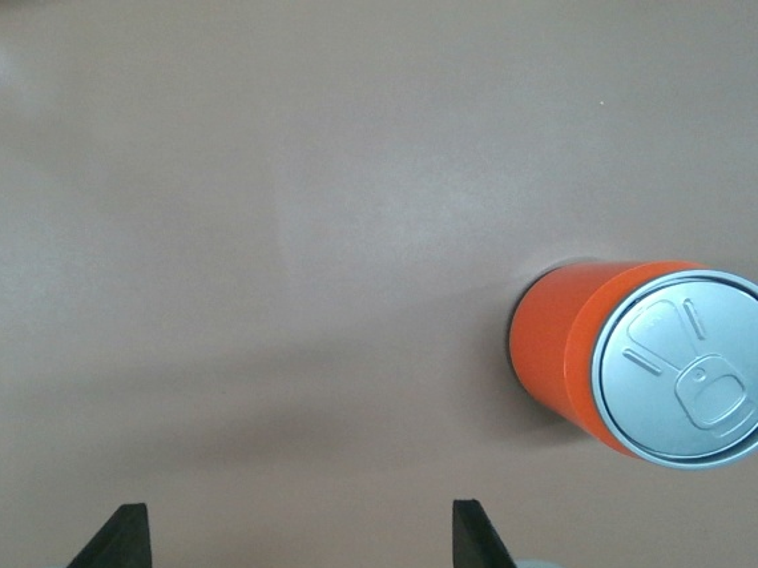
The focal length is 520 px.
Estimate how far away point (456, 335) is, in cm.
63.0
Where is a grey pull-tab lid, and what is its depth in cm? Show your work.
Location: (676, 349)
Endpoints: (674, 274), (674, 466)
Apparent span = 466 - 274 = 192 px
Physical span ≈ 16.2 cm
Depth = focal length · physical span / apparent span = 520 · 16.2 / 192 = 43.9 cm
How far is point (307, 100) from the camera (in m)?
0.604
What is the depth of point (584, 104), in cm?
59.3
